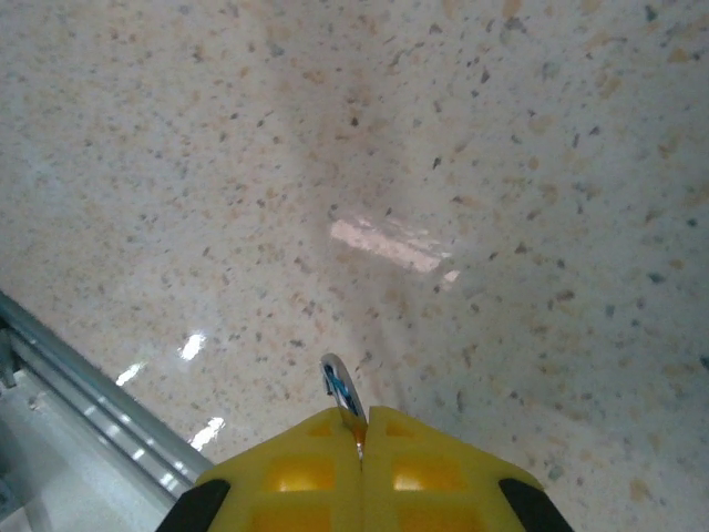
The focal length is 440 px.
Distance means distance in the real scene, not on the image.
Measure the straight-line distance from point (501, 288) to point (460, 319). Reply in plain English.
In the real scene, point (501, 288) and point (460, 319) are separated by 1.3 centimeters, point to point.

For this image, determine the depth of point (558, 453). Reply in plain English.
The estimated depth of point (558, 453) from the camera is 10.0 centimeters.

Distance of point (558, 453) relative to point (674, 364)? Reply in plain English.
A string stretched from point (674, 364) to point (558, 453) would measure 3.5 centimeters.

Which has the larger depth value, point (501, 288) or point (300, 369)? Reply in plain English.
Of point (501, 288) and point (300, 369), the one farther from the camera is point (300, 369).

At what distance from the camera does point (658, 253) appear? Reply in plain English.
Point (658, 253) appears at a camera distance of 7.5 centimeters.

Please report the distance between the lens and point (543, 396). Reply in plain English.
From the lens, point (543, 396) is about 9.7 centimeters away.

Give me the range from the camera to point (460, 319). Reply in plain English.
In camera coordinates, point (460, 319) has a depth of 10.2 centimeters.

